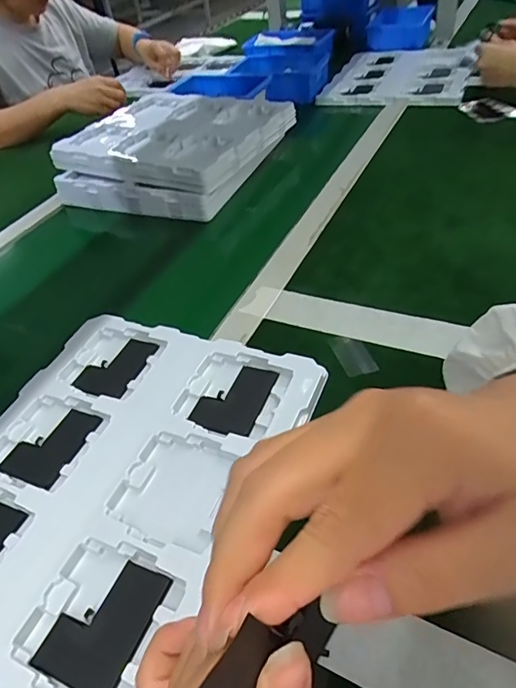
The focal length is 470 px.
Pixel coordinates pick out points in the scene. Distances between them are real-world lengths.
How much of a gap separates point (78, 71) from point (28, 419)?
1069mm

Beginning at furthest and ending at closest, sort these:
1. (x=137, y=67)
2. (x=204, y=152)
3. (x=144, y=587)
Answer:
(x=137, y=67) > (x=204, y=152) > (x=144, y=587)

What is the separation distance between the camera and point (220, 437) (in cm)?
40.5

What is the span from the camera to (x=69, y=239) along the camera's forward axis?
40.05 inches

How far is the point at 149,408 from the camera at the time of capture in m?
0.43

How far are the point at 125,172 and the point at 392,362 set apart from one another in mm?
502

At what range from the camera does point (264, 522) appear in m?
0.14

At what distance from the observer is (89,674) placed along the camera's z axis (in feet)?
0.96

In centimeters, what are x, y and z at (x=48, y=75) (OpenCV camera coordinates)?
(-49.5, -63.7, 112.3)

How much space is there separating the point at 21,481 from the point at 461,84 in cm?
95.4

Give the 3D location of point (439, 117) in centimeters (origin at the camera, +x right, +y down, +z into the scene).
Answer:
(33.4, -41.8, 87.4)

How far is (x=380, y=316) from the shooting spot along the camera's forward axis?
1.651 ft

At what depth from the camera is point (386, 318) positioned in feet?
1.64

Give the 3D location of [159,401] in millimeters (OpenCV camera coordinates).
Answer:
(-91, 53, 438)

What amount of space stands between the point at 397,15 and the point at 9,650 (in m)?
1.32

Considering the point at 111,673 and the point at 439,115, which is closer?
the point at 111,673

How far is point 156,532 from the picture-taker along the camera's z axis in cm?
35.8

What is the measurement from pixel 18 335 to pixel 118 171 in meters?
0.55

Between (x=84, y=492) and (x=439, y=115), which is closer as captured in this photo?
(x=84, y=492)

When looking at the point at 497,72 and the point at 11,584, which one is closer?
the point at 11,584

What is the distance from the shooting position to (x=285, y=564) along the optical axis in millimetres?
131

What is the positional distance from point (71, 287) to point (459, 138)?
0.84 m

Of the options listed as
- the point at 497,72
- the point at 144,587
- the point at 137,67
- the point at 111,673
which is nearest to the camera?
the point at 111,673
